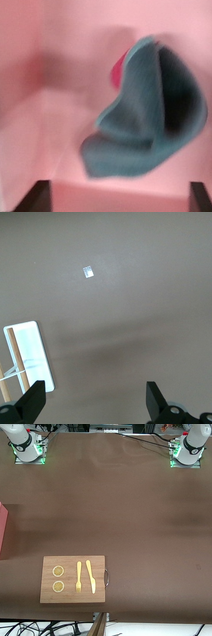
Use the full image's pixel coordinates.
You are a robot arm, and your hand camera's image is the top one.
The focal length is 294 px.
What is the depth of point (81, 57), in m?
0.293
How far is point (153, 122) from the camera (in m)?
0.219
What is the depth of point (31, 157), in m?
0.307
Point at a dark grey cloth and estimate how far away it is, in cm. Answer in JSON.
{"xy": [144, 112], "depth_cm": 21.8}
